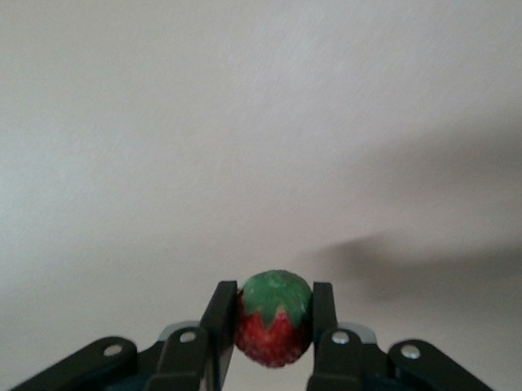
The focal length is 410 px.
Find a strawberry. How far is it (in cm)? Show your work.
Location: (273, 323)
Endpoints: (272, 367), (274, 270)
Apparent size = sqrt((274 - 272)^2 + (367 - 270)^2) = 97 px
Real size: about 3.2 cm
Depth = focal length * real size / apparent size = 410 * 3.2 / 97 = 13.5 cm
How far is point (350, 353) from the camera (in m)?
0.111
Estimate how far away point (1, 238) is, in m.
0.289
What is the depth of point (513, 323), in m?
0.193
